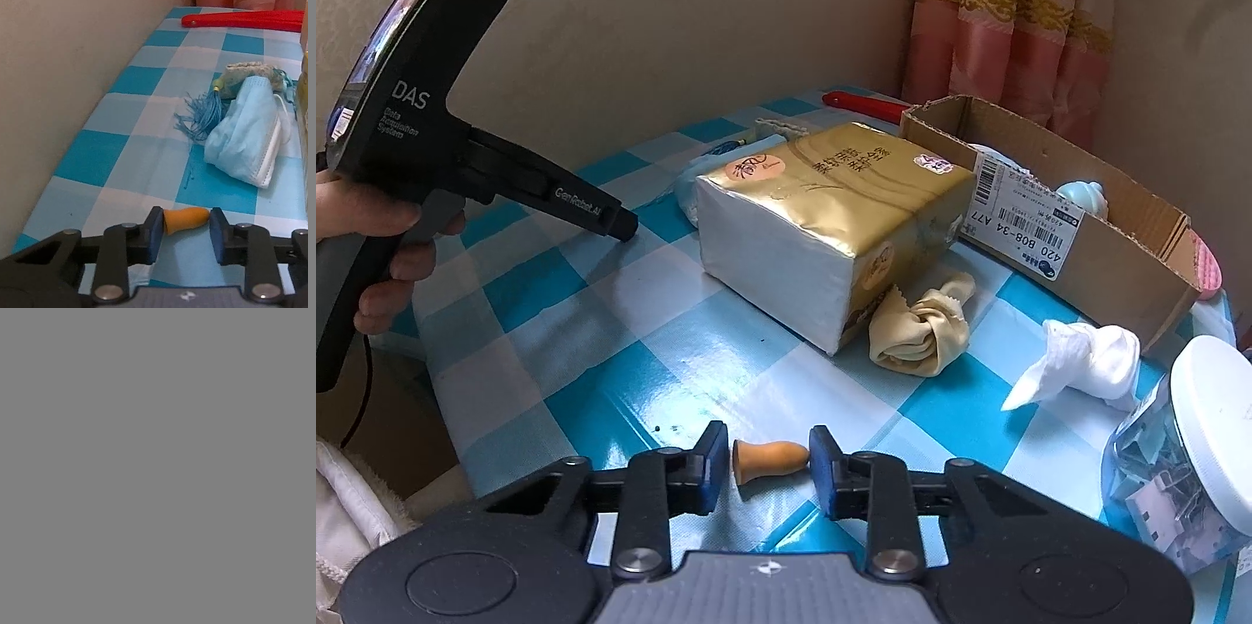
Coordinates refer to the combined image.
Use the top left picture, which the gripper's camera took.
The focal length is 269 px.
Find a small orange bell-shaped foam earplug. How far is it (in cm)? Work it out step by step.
Position in the image: (186, 219)
Endpoints: (186, 207), (188, 229)
Size in pixels = √((188 − 186)² + (229 − 207)²) = 22 px
Actual size ≈ 1.3 cm
Depth = focal length × actual size / size in pixels = 269 × 1.3 / 22 = 15.9 cm
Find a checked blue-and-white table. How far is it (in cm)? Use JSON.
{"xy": [118, 124], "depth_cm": 24.0}
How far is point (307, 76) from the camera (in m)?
0.197
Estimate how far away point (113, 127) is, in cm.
23.7
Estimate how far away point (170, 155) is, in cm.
21.1
